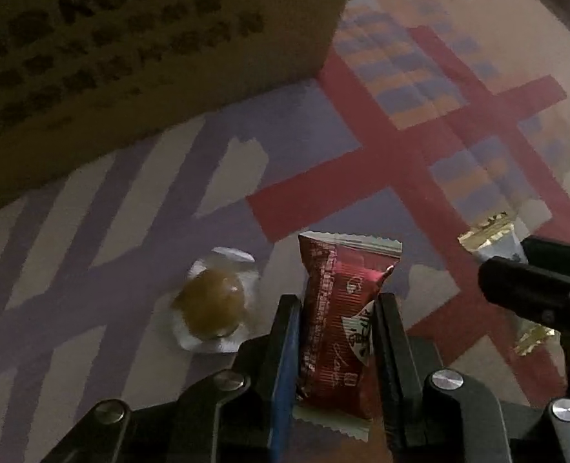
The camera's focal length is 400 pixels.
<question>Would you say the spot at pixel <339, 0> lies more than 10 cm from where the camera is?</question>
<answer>yes</answer>
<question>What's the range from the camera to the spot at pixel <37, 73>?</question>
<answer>11.5 cm</answer>
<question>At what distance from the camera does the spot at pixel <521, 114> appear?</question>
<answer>22.3 cm</answer>
